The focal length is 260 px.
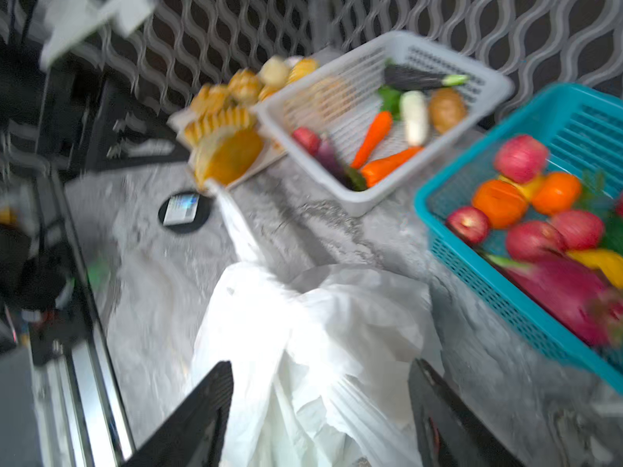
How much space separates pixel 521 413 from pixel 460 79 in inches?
18.35

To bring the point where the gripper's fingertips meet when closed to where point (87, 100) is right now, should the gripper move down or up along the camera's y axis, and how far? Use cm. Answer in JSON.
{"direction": "up", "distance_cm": 14.7}

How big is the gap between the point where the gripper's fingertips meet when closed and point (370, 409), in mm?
107

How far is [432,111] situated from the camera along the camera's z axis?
0.462 m

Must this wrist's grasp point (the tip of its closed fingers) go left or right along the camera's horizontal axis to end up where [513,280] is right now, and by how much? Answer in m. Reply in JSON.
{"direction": "right", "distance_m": 0.228}

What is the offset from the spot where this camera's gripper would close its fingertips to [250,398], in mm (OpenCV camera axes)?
(-49, 71, 110)

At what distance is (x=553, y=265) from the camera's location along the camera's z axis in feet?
0.887

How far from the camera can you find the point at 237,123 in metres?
0.527

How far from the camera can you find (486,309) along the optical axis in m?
0.341

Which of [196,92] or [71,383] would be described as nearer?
[71,383]

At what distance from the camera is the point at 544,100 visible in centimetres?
37.4

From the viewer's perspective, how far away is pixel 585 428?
272mm

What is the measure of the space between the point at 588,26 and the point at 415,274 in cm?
40.2

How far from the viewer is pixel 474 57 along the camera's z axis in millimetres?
475

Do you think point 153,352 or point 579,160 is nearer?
point 153,352

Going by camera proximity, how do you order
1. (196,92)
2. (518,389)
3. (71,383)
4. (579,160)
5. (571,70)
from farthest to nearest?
(196,92)
(579,160)
(571,70)
(71,383)
(518,389)

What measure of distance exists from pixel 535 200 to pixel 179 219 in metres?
0.555

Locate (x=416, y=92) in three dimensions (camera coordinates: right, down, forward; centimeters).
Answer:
(20.2, -25.5, 48.9)

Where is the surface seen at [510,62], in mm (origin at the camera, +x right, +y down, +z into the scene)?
(346, -279, 434)

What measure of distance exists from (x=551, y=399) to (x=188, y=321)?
456 mm

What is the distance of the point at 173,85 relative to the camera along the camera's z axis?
0.604 m

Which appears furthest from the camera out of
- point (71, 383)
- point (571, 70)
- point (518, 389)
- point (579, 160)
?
point (579, 160)

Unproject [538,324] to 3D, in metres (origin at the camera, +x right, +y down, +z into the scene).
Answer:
(0.206, 0.077, 0.231)

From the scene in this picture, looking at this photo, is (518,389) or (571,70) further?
(571,70)

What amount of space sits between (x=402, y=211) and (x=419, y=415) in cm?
37.1

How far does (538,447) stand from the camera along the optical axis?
0.886ft

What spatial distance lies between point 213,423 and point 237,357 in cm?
14.5
